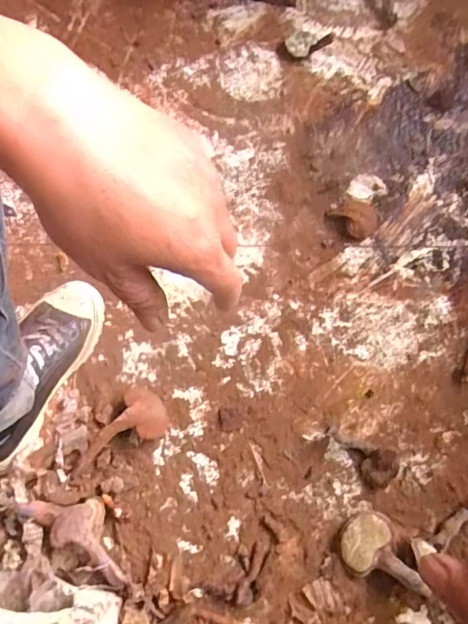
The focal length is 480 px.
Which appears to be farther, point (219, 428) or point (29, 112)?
point (219, 428)

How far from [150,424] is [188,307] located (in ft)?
0.504

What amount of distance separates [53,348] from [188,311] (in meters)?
0.164

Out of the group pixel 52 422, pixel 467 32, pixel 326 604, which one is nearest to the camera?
pixel 326 604

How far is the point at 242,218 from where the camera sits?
0.634 m

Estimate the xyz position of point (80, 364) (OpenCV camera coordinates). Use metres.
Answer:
(-0.186, 0.064, 0.583)

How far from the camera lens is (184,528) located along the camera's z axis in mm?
535

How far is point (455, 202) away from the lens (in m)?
0.631

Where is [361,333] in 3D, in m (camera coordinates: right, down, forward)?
(0.157, 0.026, 0.592)

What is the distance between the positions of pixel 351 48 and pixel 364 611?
0.725m

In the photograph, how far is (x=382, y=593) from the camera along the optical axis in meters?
0.519

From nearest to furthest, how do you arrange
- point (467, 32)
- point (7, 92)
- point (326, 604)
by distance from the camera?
point (7, 92) < point (326, 604) < point (467, 32)

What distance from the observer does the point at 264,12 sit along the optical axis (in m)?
0.719

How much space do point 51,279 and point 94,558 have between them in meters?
0.332

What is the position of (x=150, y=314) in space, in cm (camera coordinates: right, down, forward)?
(-4.3, 0.1, 24.6)

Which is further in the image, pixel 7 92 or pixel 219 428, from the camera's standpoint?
pixel 219 428

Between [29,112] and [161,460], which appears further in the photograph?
[161,460]

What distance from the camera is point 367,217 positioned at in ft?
2.046

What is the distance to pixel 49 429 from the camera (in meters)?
0.570

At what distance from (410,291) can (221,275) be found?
1.434 ft

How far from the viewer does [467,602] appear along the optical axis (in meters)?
0.191

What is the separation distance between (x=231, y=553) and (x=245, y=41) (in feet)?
2.266

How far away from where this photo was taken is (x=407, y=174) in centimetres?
64.0
